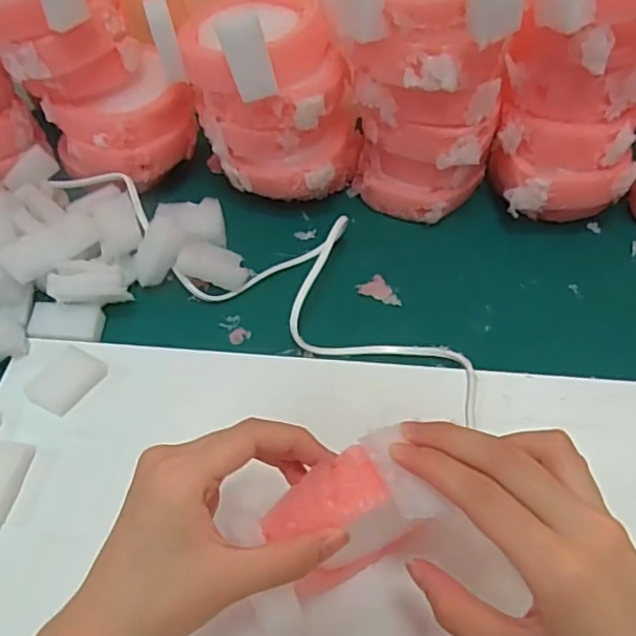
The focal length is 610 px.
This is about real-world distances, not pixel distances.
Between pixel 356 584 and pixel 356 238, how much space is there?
0.26 meters

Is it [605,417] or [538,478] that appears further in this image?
[605,417]

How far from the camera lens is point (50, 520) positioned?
0.35 m

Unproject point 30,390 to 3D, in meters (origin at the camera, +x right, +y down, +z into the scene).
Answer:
(-0.177, 0.045, 0.379)

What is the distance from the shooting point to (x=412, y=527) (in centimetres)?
31.4

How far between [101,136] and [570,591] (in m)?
0.43

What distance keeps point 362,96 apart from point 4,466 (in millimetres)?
330

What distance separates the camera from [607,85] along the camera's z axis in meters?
0.41

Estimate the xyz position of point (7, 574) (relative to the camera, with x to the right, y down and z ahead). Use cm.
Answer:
(-17.0, 14.1, 33.4)

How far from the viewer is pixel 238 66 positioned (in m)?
0.38

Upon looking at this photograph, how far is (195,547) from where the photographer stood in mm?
232

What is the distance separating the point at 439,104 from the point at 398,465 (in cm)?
27.4

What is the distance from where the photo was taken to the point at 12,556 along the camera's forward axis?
0.34 metres

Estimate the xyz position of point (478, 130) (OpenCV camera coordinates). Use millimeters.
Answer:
(113, -132, 429)

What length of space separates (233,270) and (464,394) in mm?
185

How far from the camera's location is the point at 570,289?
44.7 cm

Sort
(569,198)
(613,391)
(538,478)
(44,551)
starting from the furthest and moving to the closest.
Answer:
(569,198)
(613,391)
(44,551)
(538,478)

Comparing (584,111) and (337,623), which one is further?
(584,111)

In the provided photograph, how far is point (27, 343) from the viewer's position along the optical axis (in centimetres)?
40.8

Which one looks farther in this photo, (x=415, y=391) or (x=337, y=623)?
(x=415, y=391)

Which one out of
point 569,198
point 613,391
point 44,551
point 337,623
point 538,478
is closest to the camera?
point 538,478

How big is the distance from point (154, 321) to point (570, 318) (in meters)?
0.30

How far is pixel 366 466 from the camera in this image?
25.3 centimetres
